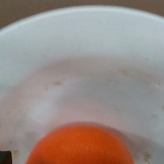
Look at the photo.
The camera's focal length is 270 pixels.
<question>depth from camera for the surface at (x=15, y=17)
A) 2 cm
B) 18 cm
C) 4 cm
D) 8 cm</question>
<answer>B)</answer>
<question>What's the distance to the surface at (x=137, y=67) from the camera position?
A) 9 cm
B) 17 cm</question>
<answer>B)</answer>
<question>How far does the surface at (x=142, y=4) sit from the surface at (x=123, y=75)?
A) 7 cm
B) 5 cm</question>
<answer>B)</answer>
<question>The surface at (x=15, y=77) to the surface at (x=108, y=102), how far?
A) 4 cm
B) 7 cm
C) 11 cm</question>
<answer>B)</answer>
